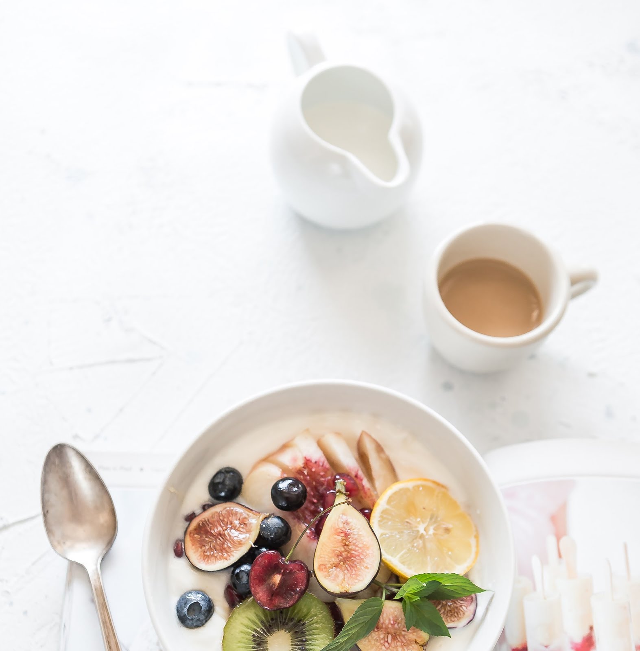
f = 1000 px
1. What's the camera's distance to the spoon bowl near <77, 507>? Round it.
0.49 metres
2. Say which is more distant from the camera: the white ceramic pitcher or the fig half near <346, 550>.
the white ceramic pitcher
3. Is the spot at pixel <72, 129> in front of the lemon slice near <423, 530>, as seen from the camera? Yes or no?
no
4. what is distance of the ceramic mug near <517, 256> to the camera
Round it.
0.51 metres
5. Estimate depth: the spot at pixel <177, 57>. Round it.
0.59 metres
